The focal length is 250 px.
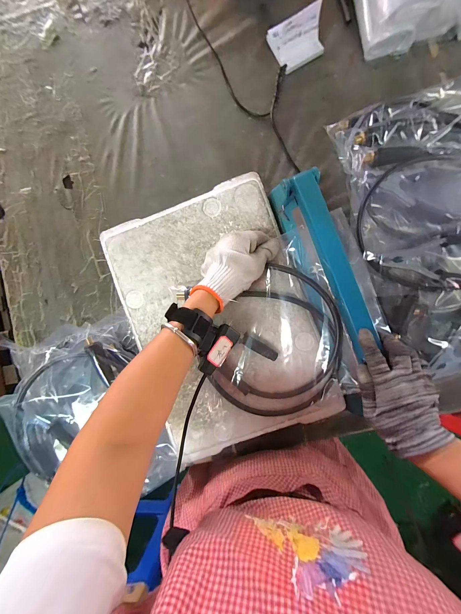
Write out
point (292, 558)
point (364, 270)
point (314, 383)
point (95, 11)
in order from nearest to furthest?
point (292, 558) < point (314, 383) < point (364, 270) < point (95, 11)

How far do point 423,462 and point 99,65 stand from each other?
2.647 ft

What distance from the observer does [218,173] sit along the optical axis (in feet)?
1.499

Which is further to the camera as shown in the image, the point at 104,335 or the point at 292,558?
the point at 104,335

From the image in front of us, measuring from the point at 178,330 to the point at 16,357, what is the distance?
1.236ft

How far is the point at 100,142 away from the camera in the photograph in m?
0.473

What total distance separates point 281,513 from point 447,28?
77.5cm

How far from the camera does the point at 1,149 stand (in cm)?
48.4

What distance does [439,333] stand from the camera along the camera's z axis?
1.371 feet

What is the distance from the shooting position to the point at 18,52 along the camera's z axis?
18.77 inches

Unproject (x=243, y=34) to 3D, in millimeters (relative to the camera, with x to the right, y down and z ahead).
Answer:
(24, -499, 453)

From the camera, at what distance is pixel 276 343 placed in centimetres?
39.2

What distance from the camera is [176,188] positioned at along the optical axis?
1.533 ft

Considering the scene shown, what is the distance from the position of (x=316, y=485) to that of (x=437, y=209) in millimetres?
444

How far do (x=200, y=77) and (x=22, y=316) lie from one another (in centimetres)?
57.2

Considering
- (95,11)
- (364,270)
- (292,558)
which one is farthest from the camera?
(95,11)

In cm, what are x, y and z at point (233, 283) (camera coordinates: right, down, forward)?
(0.4, -3.1, 32.0)

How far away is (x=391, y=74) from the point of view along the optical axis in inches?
17.34

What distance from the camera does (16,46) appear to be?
0.477 metres

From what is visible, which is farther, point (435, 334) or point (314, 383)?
point (435, 334)

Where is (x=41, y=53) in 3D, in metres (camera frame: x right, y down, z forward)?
(-0.365, -0.491, 0.478)

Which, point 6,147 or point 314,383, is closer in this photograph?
point 314,383

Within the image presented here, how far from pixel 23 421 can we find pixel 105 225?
0.387m
